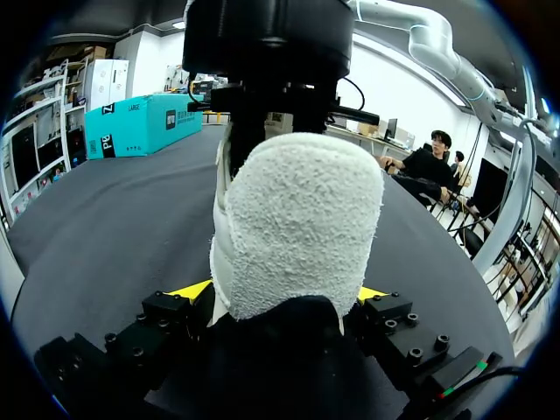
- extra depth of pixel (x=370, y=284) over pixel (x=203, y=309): 6.9 centimetres
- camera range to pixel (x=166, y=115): 38.8 centimetres
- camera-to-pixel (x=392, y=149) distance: 260.3 centimetres
